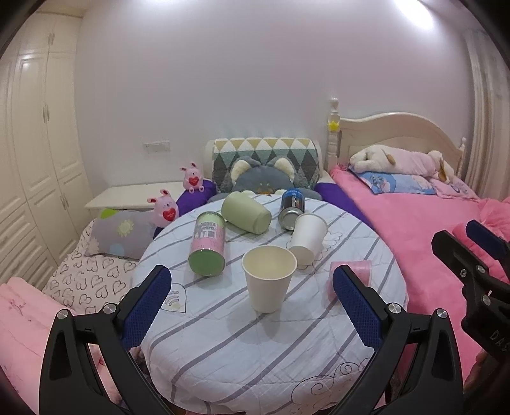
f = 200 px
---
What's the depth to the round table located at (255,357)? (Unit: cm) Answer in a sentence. Seen from the camera, the round table located at (255,357) lies at a depth of 19.7 cm.
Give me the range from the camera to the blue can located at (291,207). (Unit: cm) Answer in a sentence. Measured from the camera, the blue can located at (291,207) is 42.6 cm away.
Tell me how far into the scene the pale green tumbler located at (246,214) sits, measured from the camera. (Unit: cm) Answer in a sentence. The z-distance from the camera to the pale green tumbler located at (246,214) is 42.6 cm.
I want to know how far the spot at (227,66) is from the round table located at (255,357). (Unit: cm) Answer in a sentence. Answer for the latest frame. The direct distance between the spot at (227,66) and the round table located at (255,357) works out to 137.3 cm.
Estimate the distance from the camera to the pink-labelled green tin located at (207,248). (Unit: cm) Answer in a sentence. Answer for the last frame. The z-distance from the camera to the pink-labelled green tin located at (207,248) is 30.6 cm.
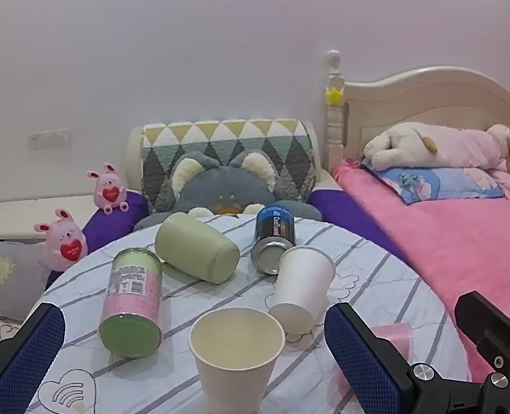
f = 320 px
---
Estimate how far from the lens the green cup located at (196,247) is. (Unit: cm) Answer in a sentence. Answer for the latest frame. Relative to the camera, the green cup located at (196,247) sits at a depth of 39.7 cm.
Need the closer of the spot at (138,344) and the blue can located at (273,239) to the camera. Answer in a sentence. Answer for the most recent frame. Depth-wise, of the spot at (138,344) and the blue can located at (273,239), the nearer is the spot at (138,344).
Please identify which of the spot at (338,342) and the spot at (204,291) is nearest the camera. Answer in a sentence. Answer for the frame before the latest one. Of the spot at (338,342) and the spot at (204,291), the camera is closer to the spot at (338,342).
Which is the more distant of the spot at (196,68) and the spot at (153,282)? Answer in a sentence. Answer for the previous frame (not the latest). Out of the spot at (196,68) and the spot at (153,282), the one further from the camera is the spot at (196,68).
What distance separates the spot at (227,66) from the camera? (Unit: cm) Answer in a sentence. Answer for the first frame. The distance between the lens and the spot at (227,66) is 100.7 cm.
